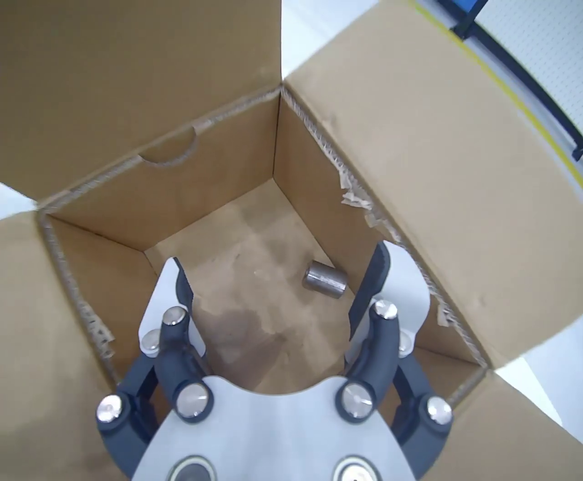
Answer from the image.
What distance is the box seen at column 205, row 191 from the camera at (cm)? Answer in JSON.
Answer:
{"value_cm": 27.5}
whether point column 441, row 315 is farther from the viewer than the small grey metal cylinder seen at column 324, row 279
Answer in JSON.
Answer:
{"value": false}
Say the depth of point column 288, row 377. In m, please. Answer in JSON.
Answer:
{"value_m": 0.295}
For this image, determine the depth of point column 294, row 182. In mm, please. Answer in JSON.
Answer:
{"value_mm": 287}
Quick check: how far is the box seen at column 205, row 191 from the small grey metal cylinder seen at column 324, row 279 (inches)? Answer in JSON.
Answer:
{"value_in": 7.4}
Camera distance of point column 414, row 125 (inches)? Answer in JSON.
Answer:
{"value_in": 6.6}
